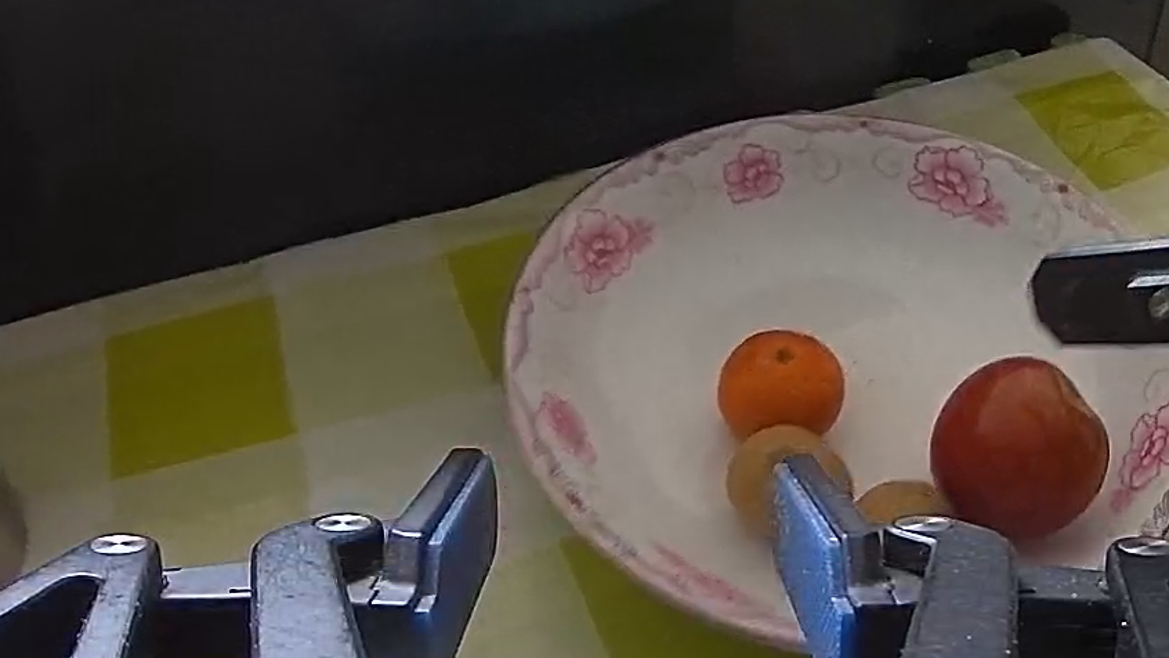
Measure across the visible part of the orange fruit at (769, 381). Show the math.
True size ≈ 3.1 cm
Opposite edges: (718, 384), (844, 379)
Size in the image = √((844 − 718)² + (384 − 379)²) = 126 px
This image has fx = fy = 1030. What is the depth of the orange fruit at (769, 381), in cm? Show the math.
Depth = focal length × true size ÷ size in the image = 1030 × 3.1 ÷ 126 = 25.3 cm
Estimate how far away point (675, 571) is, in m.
0.211
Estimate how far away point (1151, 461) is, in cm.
22.7
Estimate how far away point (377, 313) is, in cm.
30.3
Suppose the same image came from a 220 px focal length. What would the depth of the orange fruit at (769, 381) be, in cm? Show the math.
Depth = focal length × true size ÷ size in the image = 220 × 3.1 ÷ 126 = 5.4 cm
